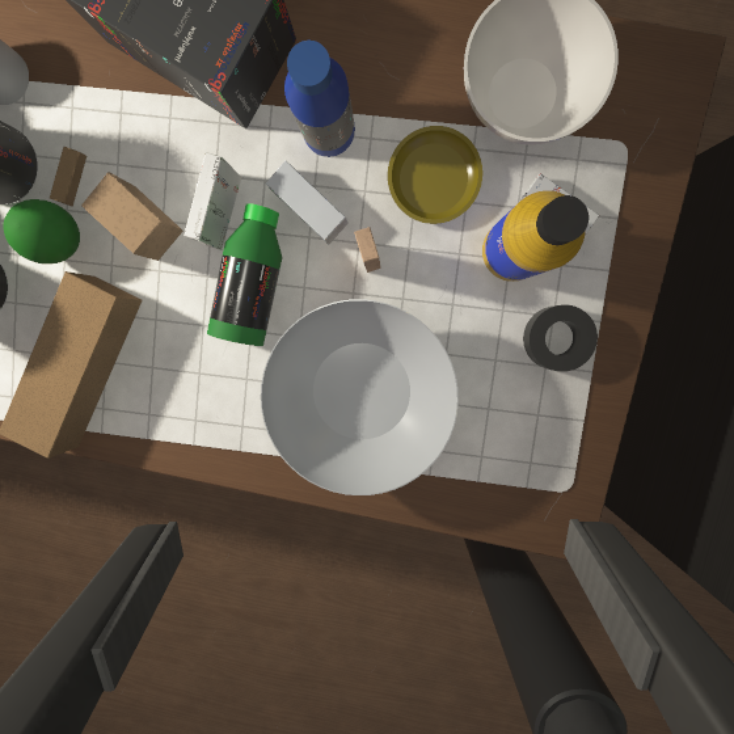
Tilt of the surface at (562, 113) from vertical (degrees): 40
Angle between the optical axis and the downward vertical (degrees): 6
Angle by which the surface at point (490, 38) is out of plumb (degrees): 31
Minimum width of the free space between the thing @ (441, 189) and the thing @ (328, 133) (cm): 4
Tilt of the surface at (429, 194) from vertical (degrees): 90
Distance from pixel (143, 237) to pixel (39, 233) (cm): 9
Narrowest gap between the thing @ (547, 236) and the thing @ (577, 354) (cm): 3
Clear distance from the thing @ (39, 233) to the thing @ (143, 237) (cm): 2
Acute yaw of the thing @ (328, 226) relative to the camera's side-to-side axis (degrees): 43
